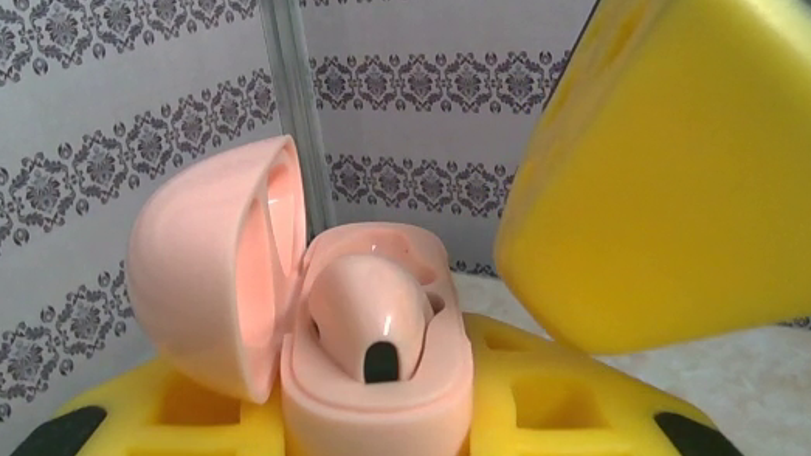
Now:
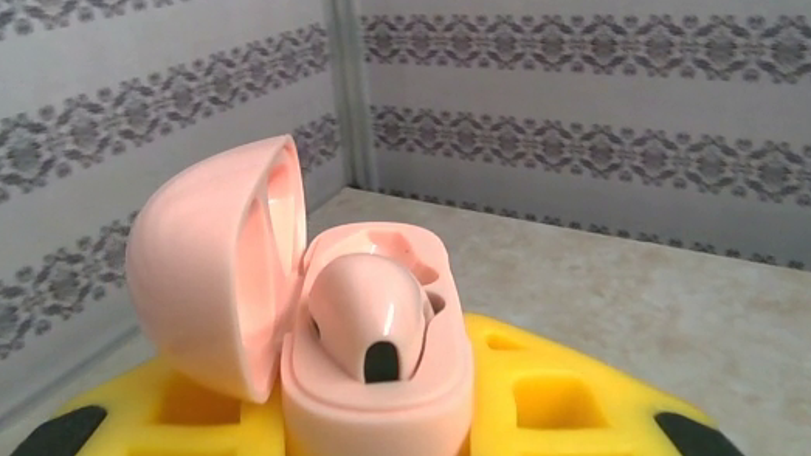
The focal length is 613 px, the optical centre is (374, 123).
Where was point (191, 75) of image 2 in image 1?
[111, 141]
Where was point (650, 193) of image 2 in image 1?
hidden
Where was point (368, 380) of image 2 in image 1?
on the gripper
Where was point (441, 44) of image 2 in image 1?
[398, 86]
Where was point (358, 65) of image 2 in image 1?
[310, 112]
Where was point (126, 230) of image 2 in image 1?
[36, 331]
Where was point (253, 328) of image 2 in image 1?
on the gripper
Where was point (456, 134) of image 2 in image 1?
[420, 183]
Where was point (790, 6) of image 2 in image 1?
hidden
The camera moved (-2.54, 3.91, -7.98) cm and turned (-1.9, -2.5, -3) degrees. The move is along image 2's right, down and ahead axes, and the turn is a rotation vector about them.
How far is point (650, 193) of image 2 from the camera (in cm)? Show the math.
In image 1: hidden, so can't triangulate
Depth by eye ≈ 71.9 cm
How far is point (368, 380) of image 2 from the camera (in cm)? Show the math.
In image 1: it moves with the camera, so can't triangulate
Depth by eye ≈ 5.8 cm
